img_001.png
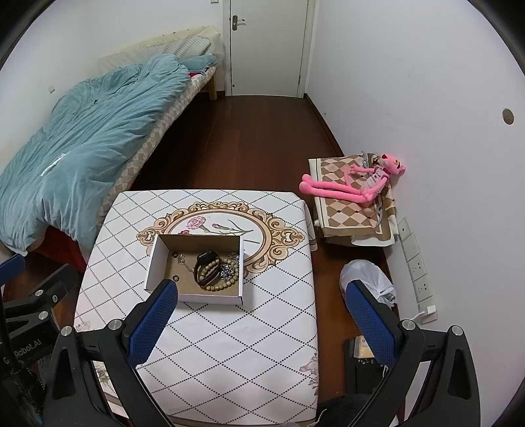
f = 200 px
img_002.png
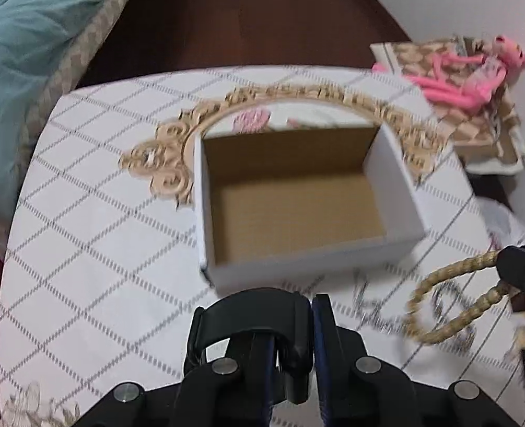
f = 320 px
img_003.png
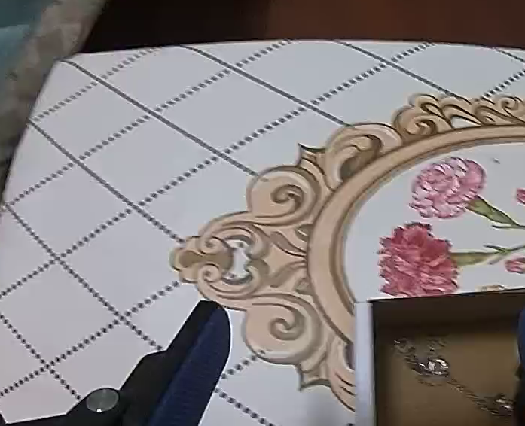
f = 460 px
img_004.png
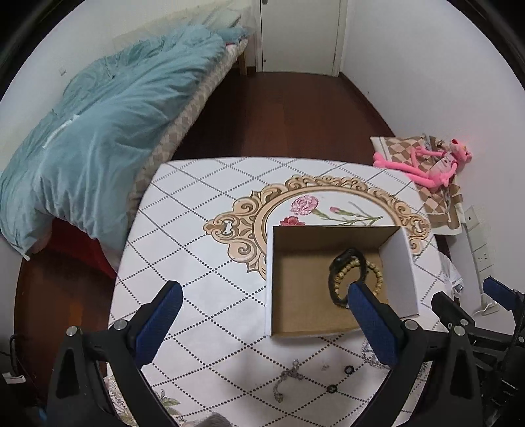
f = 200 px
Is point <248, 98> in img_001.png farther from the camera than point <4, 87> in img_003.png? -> Yes
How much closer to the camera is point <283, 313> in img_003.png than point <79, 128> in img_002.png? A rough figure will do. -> 130 mm
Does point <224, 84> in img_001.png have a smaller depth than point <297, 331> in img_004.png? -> No
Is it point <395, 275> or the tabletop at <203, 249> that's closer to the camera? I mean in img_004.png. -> Point <395, 275>
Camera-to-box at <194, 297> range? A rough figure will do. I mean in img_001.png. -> 326 mm
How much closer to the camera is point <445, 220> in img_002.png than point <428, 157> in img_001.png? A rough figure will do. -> 200 mm
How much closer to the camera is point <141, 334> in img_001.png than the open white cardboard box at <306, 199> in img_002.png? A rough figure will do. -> 259 mm
